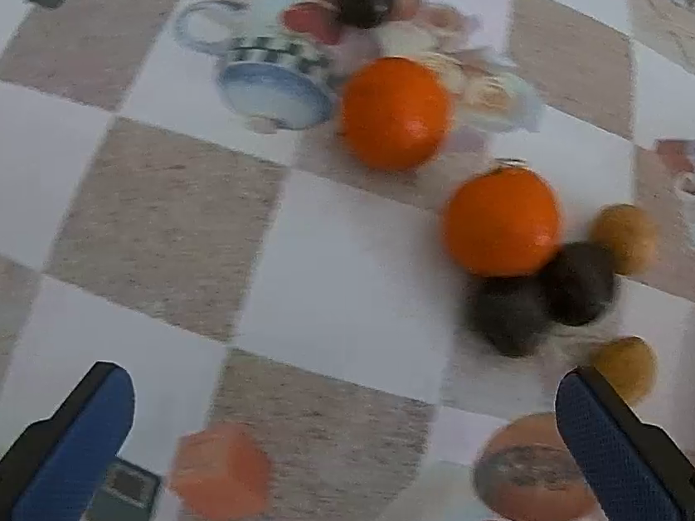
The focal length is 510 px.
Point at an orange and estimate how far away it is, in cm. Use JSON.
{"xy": [394, 103], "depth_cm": 15.1}
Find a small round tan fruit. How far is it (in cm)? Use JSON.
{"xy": [624, 226], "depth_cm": 15.8}
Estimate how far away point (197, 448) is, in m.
0.137
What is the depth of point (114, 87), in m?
0.172
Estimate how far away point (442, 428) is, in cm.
14.9
